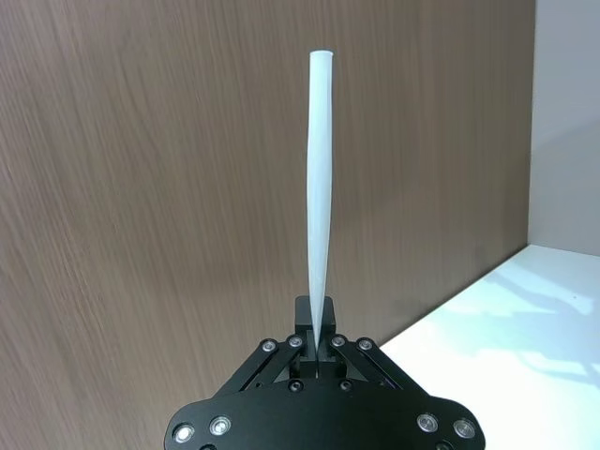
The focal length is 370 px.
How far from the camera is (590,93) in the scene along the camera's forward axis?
576 mm

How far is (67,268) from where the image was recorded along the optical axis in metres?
0.263

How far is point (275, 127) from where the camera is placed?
34.5cm

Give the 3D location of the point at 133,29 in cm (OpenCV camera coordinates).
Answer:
(-11.7, -14.0, 25.9)

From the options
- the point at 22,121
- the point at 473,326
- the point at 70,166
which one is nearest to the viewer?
the point at 22,121

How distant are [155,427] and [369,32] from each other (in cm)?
44.2

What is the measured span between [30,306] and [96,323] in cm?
4.6

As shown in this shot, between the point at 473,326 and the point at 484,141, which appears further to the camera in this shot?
the point at 484,141

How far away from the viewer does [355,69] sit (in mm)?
391

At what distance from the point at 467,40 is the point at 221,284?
45.9cm

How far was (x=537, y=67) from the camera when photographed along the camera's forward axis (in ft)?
2.035

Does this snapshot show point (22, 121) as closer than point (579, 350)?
Yes

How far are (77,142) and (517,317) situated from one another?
0.558 meters

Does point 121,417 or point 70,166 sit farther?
point 121,417

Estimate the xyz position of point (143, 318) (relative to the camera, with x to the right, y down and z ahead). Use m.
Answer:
(-0.127, 0.075, 0.302)

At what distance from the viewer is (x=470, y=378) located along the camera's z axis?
416 mm

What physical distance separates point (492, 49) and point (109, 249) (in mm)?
576

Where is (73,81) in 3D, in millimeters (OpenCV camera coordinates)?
(-150, -97, 244)

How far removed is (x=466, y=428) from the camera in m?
0.102

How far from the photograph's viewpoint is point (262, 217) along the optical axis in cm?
35.3

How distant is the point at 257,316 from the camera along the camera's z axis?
1.211 feet

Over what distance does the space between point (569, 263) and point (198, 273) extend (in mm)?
642

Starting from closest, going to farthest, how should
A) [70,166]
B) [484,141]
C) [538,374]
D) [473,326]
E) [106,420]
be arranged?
[70,166] → [106,420] → [538,374] → [473,326] → [484,141]
